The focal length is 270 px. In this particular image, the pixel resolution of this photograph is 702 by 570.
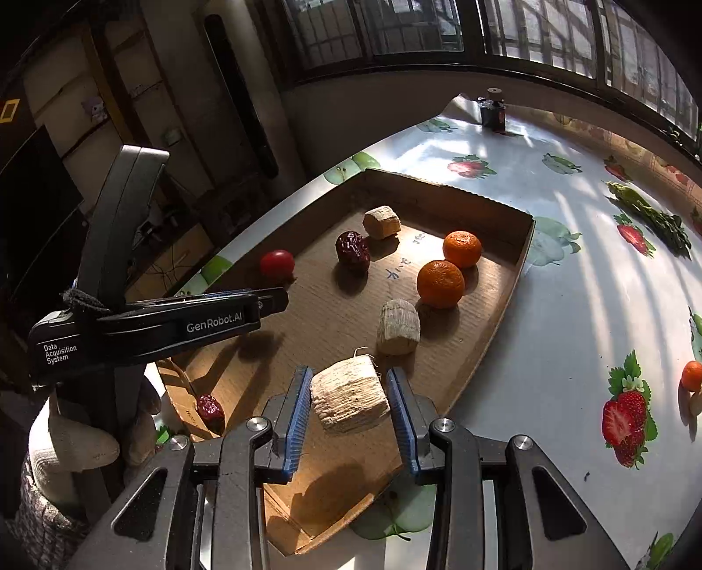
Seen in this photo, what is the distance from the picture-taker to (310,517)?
0.405 feet

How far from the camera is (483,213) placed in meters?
0.223

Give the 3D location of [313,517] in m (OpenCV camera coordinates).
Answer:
(-0.020, 0.129, 0.123)

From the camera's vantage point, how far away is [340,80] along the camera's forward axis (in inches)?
46.45

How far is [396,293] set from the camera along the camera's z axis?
211 millimetres

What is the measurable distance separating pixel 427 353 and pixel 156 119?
1.951 meters

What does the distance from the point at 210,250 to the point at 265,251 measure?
61.04 inches

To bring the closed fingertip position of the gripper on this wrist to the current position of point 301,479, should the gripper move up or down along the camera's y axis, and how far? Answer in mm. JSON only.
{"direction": "down", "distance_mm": 74}

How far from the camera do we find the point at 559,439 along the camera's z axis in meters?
0.115

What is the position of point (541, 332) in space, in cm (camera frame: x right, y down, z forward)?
(14.6, 2.2, 16.3)

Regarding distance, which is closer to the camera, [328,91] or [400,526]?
[400,526]

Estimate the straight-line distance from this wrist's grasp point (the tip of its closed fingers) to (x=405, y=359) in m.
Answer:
0.061

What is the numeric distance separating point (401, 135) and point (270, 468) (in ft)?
1.600

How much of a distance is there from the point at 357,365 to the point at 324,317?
0.329ft

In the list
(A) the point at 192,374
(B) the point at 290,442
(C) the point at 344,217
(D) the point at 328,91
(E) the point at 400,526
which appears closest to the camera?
(B) the point at 290,442

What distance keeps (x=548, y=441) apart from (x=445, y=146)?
1.485 feet

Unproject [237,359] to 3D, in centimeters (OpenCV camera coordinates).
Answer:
(-9.1, 4.7, 20.7)

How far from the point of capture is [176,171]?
1371 millimetres

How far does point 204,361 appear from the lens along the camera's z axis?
0.698ft

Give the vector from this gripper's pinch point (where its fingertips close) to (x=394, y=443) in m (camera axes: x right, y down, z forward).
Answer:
(0.028, 0.048, 0.015)

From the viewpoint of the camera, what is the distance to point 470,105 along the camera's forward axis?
0.466m

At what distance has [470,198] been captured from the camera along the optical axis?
22.5 cm

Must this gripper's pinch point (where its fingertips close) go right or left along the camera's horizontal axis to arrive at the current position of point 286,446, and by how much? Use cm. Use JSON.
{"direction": "left", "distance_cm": 1.9}

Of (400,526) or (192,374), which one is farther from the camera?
(192,374)

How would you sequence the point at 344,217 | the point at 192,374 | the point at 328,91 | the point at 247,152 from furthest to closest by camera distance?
the point at 247,152, the point at 328,91, the point at 344,217, the point at 192,374

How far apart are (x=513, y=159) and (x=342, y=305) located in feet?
1.236

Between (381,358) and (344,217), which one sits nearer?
(381,358)
